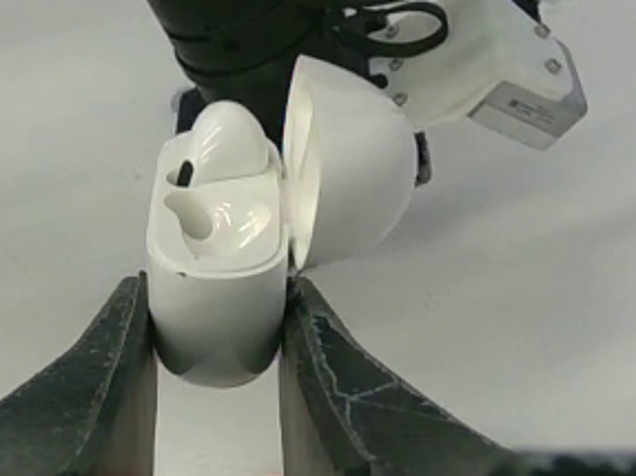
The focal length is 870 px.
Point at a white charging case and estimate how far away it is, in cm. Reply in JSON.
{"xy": [260, 215], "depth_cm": 12.4}
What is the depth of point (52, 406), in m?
0.089
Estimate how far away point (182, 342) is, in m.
0.121
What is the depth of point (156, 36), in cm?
54.3
